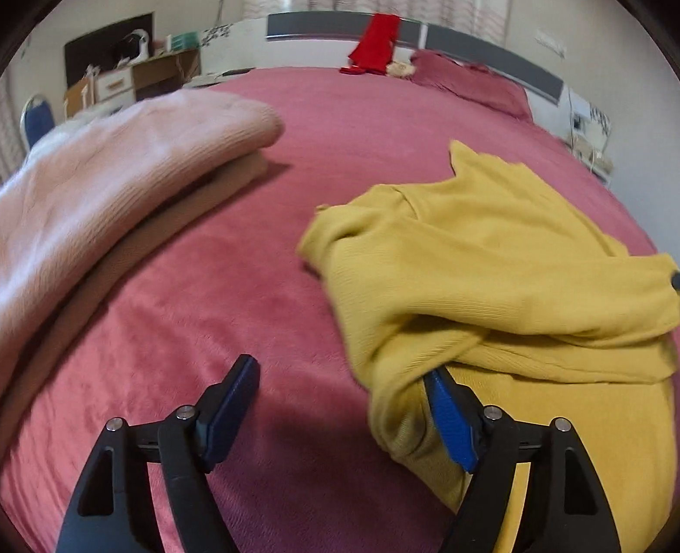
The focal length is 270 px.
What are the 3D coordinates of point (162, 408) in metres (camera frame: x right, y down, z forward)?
(-0.089, 0.065, 0.101)

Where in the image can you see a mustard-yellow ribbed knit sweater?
(503, 271)

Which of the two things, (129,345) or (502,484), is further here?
(129,345)

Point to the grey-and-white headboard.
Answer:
[490,45]

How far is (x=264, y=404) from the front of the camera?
11.1cm

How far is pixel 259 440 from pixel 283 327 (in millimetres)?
60

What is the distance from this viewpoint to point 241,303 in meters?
0.145

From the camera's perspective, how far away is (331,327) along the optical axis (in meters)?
0.140

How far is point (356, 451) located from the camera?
10.0cm

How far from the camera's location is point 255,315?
14.0 centimetres

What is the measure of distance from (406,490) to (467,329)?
0.079 metres

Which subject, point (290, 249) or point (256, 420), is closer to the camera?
point (256, 420)

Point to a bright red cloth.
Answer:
(377, 41)

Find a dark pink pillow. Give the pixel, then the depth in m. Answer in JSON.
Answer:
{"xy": [472, 80], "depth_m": 0.933}

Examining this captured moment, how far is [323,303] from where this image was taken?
5.87 inches

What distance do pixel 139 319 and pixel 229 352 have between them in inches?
2.72

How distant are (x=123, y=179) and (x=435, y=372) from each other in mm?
219

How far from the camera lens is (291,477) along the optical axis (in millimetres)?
90

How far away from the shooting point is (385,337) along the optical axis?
11.1 cm

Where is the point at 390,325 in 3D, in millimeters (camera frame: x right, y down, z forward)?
(21, 20, 110)

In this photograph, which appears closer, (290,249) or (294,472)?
(294,472)

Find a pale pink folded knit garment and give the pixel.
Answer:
[112,176]
